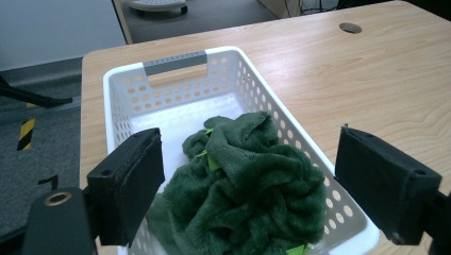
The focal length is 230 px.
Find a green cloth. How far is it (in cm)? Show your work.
Pixel: (245, 208)
Endpoints: (168, 183), (322, 183)
Span in pixels = 322 - 168 = 154 px
True span ~ 13.3 cm
Distance from the camera = focal length * true span / span in pixels = 230 * 13.3 / 154 = 19.9 cm
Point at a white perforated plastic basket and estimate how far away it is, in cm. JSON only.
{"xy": [172, 107], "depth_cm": 33.1}
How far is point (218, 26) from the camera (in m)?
1.626
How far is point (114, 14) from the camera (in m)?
1.204
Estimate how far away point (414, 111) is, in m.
0.344
